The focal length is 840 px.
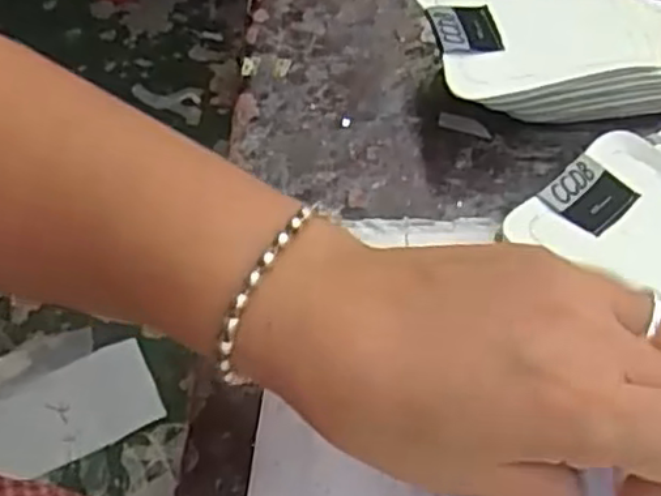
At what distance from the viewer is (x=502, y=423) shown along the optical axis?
0.22 m

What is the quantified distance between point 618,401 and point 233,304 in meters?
0.11

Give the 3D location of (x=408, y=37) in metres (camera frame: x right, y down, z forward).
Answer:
(0.043, -0.116, 0.458)

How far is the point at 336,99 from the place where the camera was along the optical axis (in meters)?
0.43

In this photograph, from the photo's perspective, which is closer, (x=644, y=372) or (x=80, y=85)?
(x=644, y=372)

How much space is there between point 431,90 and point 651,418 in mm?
261

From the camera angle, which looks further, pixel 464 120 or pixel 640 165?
pixel 464 120

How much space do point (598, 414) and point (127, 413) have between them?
964 mm

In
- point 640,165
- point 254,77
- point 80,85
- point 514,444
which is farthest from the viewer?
point 254,77

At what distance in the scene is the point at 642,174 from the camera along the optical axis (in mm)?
349

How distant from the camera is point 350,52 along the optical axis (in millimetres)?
452

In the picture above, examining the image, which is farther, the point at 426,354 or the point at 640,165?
the point at 640,165

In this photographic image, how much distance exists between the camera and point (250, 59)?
0.45m

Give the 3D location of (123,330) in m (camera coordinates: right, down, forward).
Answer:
(-0.265, 0.107, 1.153)

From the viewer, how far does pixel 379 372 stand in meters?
0.23

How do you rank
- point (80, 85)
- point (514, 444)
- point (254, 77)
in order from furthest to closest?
1. point (254, 77)
2. point (80, 85)
3. point (514, 444)

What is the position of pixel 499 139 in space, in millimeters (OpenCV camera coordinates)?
(85, -55, 414)

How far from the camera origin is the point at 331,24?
0.47 m

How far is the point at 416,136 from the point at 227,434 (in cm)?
17.5

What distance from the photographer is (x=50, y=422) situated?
1109 millimetres

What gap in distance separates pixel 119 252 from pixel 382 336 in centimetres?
8.2

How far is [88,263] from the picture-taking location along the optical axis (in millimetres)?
265

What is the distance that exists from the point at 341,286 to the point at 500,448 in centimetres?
6.5
